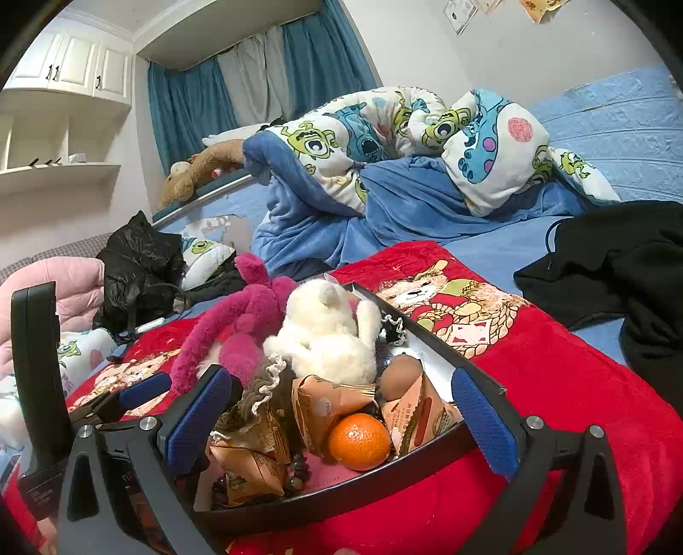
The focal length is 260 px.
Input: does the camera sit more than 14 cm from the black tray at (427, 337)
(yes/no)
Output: yes
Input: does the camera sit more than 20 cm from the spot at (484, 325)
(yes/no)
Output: yes
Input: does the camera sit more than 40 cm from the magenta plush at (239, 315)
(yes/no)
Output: no
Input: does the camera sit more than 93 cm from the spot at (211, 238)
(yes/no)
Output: yes
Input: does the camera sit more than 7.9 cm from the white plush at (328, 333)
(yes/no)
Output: yes
